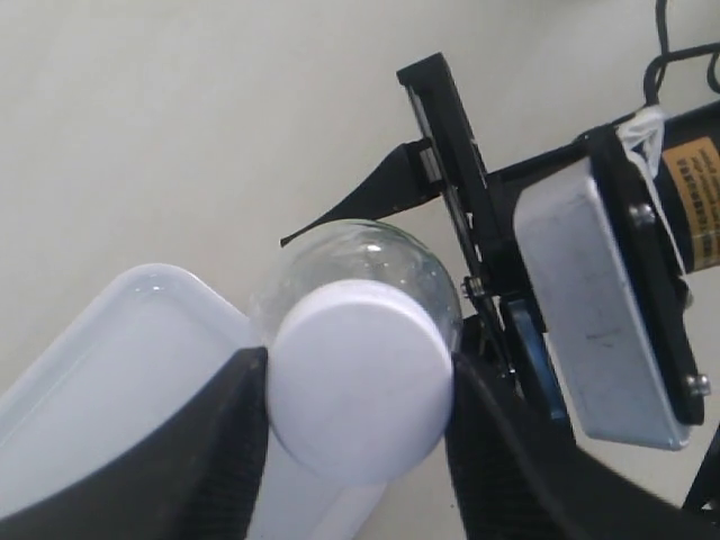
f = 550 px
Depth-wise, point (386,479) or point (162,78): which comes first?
point (386,479)

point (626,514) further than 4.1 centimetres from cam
yes

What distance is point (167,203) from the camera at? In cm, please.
32.3

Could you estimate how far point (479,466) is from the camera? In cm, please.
9.5

